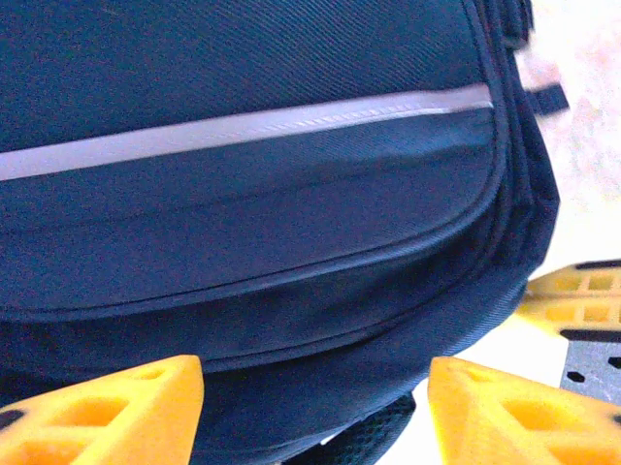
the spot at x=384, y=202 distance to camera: 14.2 centimeters.
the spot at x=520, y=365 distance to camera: 26.6 centimeters.
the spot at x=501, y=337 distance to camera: 26.5 centimeters.
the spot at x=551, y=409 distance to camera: 6.9 centimeters.
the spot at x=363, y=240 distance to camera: 13.9 centimeters.
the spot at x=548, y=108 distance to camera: 31.6 centimeters.
